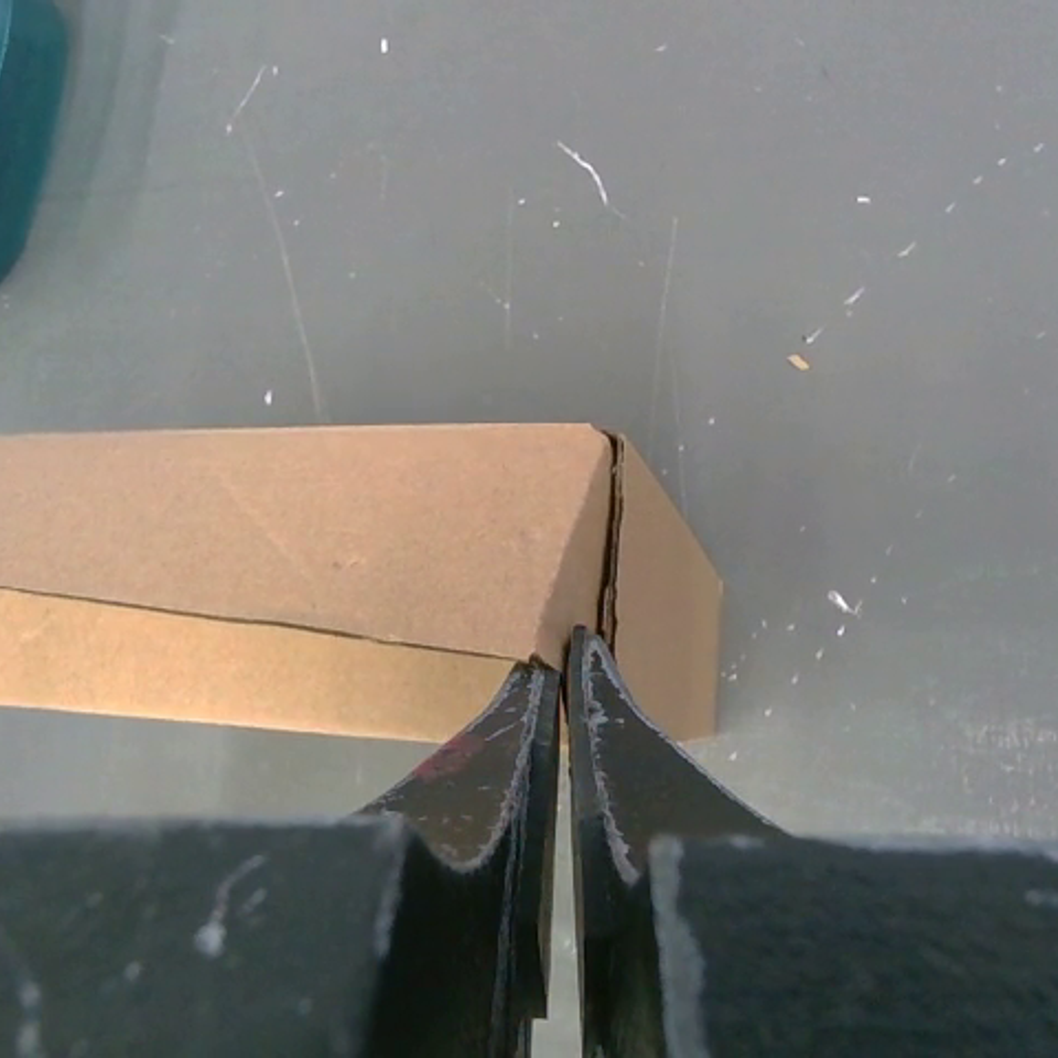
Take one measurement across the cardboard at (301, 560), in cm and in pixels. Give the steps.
Physical span ≈ 6.8 cm
Opposite edges: (301, 430), (301, 730)
Span in pixels = 730 - 430 = 300 px
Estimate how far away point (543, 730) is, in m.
0.101
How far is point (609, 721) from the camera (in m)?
0.105
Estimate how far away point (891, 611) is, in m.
0.318
